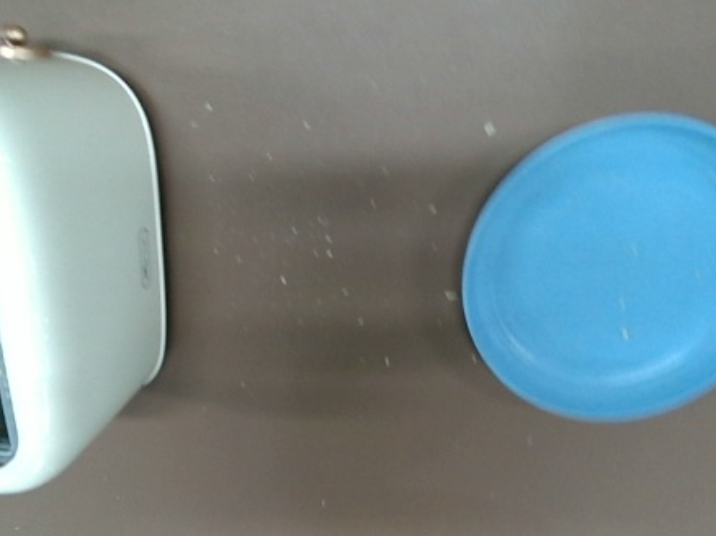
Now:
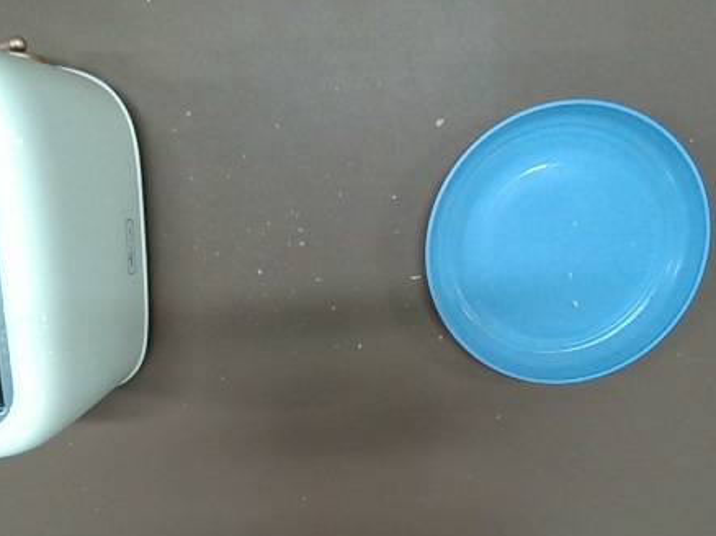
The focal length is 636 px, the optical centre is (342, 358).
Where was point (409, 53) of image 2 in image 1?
[460, 47]
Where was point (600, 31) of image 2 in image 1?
[689, 28]
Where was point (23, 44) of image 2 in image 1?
[21, 35]
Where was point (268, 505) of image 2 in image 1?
[286, 507]
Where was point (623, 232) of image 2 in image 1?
[688, 261]
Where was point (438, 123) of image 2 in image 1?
[488, 130]
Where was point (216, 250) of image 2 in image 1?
[237, 256]
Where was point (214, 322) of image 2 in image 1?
[235, 329]
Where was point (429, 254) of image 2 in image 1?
[466, 277]
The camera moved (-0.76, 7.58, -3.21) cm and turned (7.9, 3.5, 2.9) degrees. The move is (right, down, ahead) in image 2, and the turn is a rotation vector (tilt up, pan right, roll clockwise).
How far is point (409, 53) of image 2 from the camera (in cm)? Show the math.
Match in image 1: (460, 47)
Lens distortion: small
With the camera's turn undone = (460, 47) rotated by (-7.9, -3.5, -2.9) degrees = (402, 147)
Disparity in y = 147 − 53 = 94 px
Pixels from centre = 147 − 358 = -211 px
Depth = (focal length × move down − pixels from centre × move ahead) / disparity = (636 × 7.58 − (-211) × (-3.21)) / 94 = (4820.88 − 677.31) / 94 = 4143.57 / 94 = 44.1 cm
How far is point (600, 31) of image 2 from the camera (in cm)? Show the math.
Match in image 1: (689, 28)
Lens distortion: small
With the camera's turn undone = (689, 28) rotated by (-7.9, -3.5, -2.9) degrees = (608, 126)
Disparity in y = 126 − 31 = 95 px
Pixels from centre = 126 − 358 = -232 px
Depth = (focal length × move down − pixels from centre × move ahead) / disparity = (636 × 7.58 − (-232) × (-3.21)) / 95 = (4820.88 − 744.72) / 95 = 4076.16 / 95 = 42.9 cm
